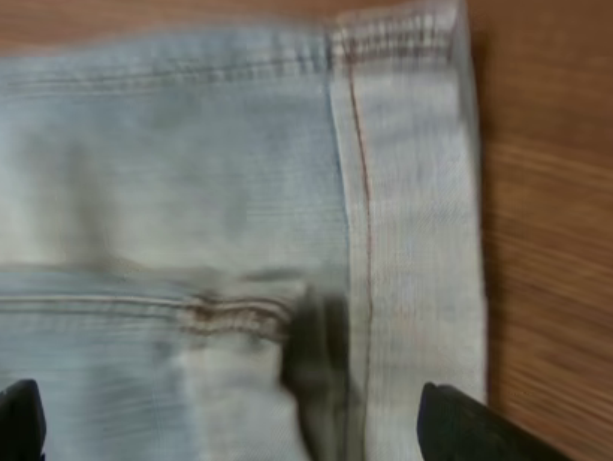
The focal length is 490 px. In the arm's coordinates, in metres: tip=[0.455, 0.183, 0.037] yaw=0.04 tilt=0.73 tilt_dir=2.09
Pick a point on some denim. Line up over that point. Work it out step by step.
Denim: pixel (235, 160)
Spot straight below the gripper: (306, 383)
Error right in the picture ≈ -0.023 m
Error up in the picture ≈ 0.070 m
Picture right, in the arm's axes = (cos(yaw), sin(yaw)) = (cos(0.04), sin(0.04)) = (0.999, 0.040)
Picture up, in the arm's axes = (-sin(yaw), cos(yaw)) = (-0.040, 0.999)
Move = error right × picture right + error up × picture up = -0.023 × (0.999, 0.040) + 0.070 × (-0.040, 0.999) = (-0.026, 0.069) m
Goal = tip + move = (0.455, 0.183) + (-0.026, 0.069) = (0.429, 0.252) m
Length of the move = √((-0.026)² + 0.069²) = 0.074 m
Lined up to begin with (within 0.02 m)? 0.074 ≥ 0.02, so no
